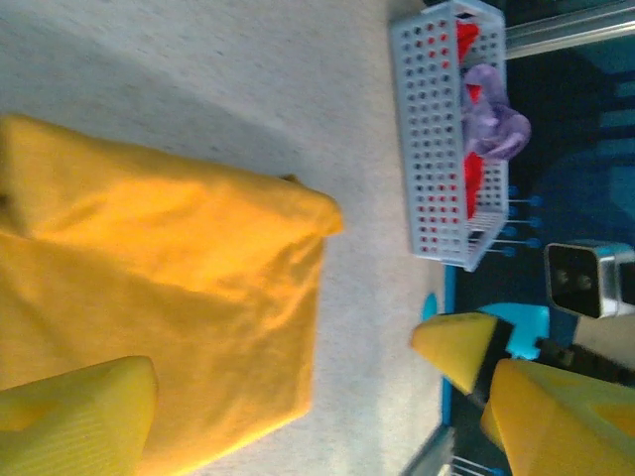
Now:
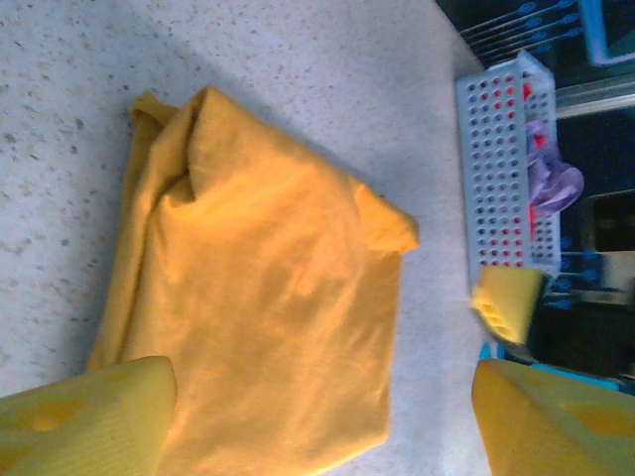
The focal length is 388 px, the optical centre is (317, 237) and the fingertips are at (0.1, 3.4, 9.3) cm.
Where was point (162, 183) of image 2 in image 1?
out of view
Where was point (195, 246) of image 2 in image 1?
[47, 271]
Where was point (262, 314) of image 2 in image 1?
[149, 322]
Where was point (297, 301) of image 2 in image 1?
[190, 303]
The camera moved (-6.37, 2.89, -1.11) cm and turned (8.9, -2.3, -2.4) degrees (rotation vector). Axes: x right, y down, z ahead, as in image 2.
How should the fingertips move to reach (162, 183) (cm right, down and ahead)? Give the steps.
Match in image 1: out of view, so can't triangulate
Estimated depth ≈ 15.6 cm
Right of the camera = (x − centre x) × depth ÷ focal length = (162 − 317) × 15.6 ÷ 388 = -6.2 cm
Down from the camera = (y − centre y) × depth ÷ focal length = (183 − 237) × 15.6 ÷ 388 = -2.2 cm
From the fingertips = (right, down, depth) − fingertips = (-6.2, -2.2, 15.6) − (0.1, 3.4, 9.3) = (-6.3, -5.6, 6.3) cm
Between the fingers? no
